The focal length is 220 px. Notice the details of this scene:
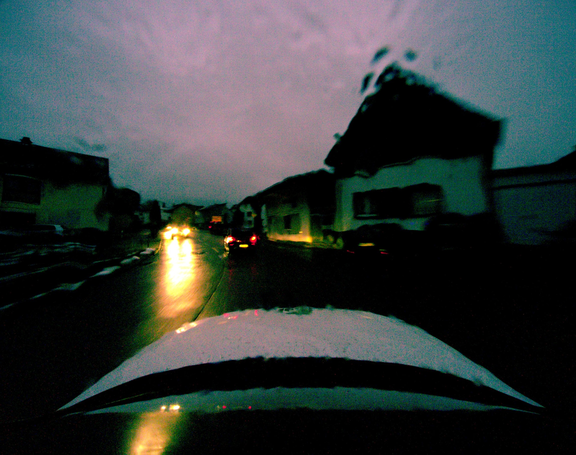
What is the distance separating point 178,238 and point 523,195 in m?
28.0

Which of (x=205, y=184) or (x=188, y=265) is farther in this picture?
(x=205, y=184)

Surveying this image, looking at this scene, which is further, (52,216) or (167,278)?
(52,216)

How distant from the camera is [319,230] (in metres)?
15.7

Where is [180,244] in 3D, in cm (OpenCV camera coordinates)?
(-1313, 218, 2537)

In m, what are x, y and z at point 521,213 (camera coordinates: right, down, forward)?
(8.83, -0.49, 8.30)

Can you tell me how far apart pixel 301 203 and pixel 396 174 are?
7.71 metres

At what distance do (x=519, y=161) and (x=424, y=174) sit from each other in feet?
10.3

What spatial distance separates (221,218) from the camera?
151ft

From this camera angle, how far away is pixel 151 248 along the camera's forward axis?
13457mm

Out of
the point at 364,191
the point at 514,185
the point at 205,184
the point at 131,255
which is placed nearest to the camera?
the point at 514,185

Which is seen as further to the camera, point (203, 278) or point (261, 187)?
point (261, 187)

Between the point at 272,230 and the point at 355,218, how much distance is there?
11602mm

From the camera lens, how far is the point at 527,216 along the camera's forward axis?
8.18 metres

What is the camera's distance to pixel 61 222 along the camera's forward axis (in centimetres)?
1931

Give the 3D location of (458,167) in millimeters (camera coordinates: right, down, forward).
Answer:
(7325, -2557, 9476)

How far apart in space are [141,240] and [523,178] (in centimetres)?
1798

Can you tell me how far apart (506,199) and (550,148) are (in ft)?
6.78

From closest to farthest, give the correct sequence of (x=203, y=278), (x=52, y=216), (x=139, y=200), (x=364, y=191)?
1. (x=203, y=278)
2. (x=364, y=191)
3. (x=52, y=216)
4. (x=139, y=200)

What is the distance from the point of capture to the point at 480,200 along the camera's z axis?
352 inches

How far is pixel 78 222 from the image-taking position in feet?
65.8

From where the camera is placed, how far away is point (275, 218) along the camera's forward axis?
72.2ft

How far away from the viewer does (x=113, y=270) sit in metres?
7.73
